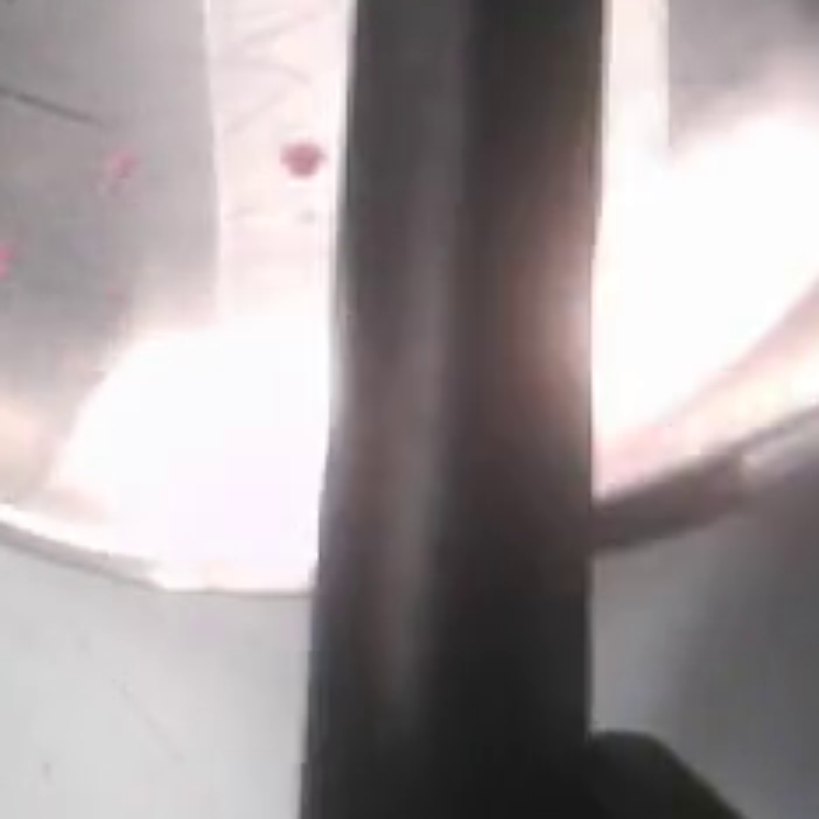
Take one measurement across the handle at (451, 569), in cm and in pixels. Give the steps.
Physical size ≈ 1.6 cm
Opposite edges: (319, 565), (589, 575)
Size in the image = sqrt((589 - 319)^2 + (575 - 565)^2) = 270 px
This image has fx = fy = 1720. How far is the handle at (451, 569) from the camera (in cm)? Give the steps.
Depth = focal length * physical size / size in the image = 1720 * 1.6 / 270 = 10.2 cm
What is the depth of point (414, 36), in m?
0.104
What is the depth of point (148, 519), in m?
0.164
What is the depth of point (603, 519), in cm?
12.9
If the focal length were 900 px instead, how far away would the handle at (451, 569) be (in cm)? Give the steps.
Depth = focal length * physical size / size in the image = 900 * 1.6 / 270 = 5.3 cm
